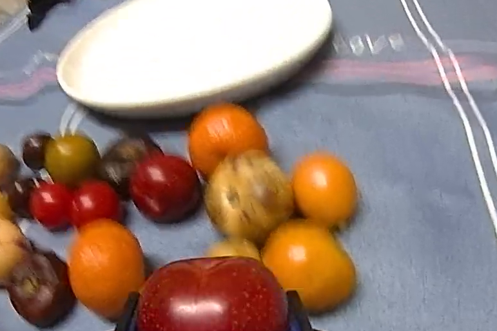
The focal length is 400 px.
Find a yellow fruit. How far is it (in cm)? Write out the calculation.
Location: (305, 257)
Opposite edges: (279, 227), (342, 302)
Span in the image = √((342 − 279)² + (302 − 227)²) = 98 px
Physical span ≈ 4.2 cm
Depth = focal length × physical span / span in the image = 400 × 4.2 / 98 = 17.1 cm
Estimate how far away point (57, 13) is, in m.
0.569
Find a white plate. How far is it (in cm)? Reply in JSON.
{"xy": [187, 45], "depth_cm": 36.2}
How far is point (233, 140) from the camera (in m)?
0.212
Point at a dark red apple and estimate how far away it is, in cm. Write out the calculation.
Location: (165, 190)
Opposite edges: (130, 195), (199, 178)
Span in the image = √((199 − 130)² + (195 − 178)²) = 71 px
Physical span ≈ 3.9 cm
Depth = focal length × physical span / span in the image = 400 × 3.9 / 71 = 22.0 cm
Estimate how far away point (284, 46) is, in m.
0.319
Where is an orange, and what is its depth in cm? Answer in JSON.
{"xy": [104, 260], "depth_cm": 17.1}
